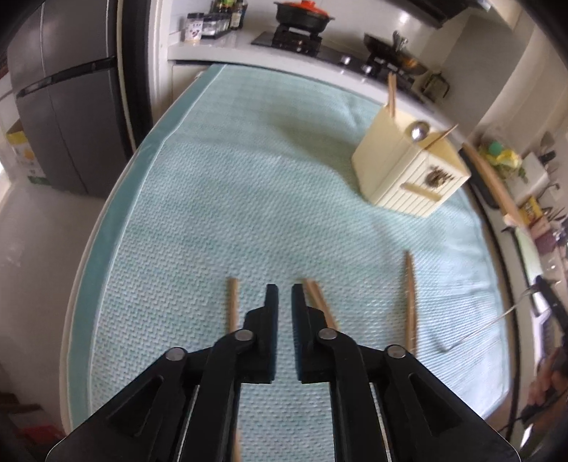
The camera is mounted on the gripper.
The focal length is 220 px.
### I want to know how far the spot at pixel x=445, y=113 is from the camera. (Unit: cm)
The estimated depth of the spot at pixel x=445, y=113 from the camera is 84.0 cm.

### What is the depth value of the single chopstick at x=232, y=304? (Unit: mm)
The single chopstick at x=232, y=304 appears at a camera distance of 209 mm.

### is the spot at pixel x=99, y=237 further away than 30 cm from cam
no

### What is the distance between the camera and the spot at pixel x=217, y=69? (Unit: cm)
The camera sees the spot at pixel x=217, y=69 at a depth of 48.9 cm.

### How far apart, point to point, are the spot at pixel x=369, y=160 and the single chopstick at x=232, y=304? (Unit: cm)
Measured point to point, the spot at pixel x=369, y=160 and the single chopstick at x=232, y=304 are 28.7 cm apart.

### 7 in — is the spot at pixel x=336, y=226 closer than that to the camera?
no

